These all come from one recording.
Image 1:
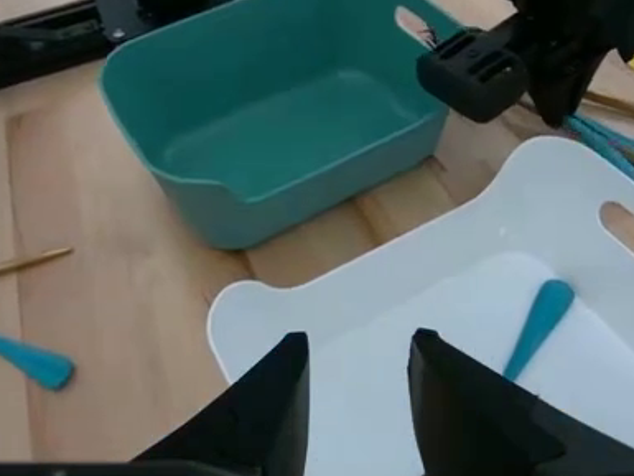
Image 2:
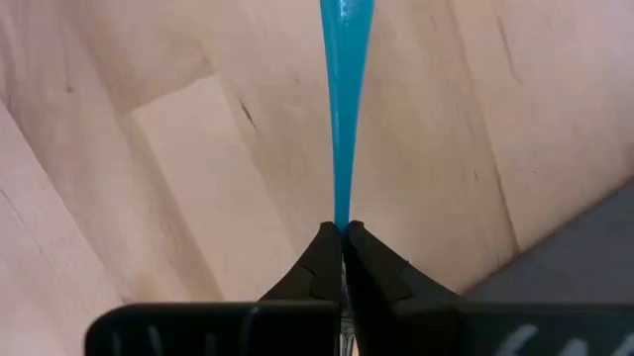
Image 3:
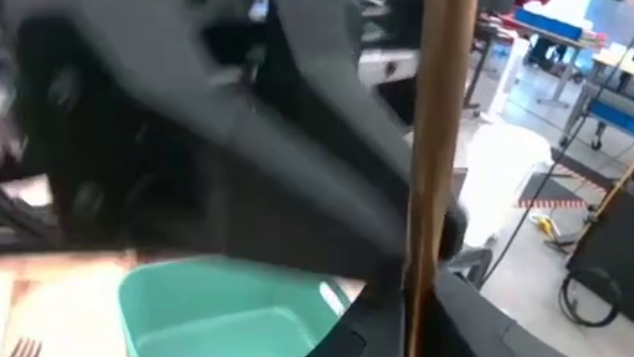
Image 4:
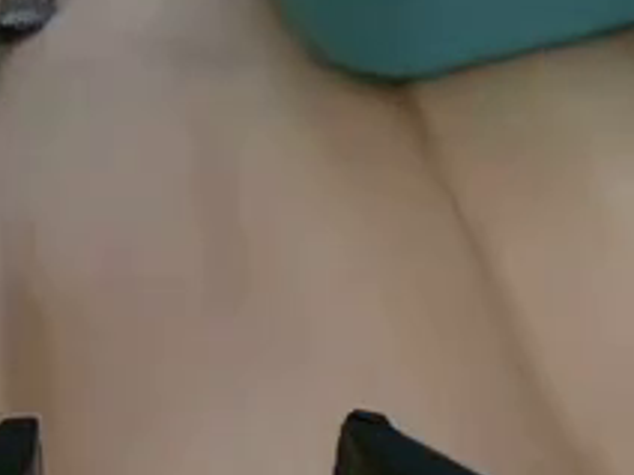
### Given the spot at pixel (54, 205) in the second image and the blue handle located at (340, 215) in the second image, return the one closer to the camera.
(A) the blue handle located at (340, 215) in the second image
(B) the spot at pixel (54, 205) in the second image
A

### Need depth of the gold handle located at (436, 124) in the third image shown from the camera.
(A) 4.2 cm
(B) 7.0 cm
B

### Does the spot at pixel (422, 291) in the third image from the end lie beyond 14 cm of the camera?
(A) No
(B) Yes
A

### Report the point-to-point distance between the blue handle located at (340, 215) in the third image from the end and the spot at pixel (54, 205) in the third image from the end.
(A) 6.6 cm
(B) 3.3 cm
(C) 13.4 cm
C

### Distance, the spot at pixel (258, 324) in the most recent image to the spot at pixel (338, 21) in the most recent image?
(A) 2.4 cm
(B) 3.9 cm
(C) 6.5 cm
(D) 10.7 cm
D

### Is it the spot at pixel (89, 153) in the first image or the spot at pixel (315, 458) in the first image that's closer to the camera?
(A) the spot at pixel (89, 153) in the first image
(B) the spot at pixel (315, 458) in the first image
B

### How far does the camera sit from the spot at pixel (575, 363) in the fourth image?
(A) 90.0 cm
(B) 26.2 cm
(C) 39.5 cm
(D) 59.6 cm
B

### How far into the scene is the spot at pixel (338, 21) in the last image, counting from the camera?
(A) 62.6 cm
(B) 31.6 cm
B

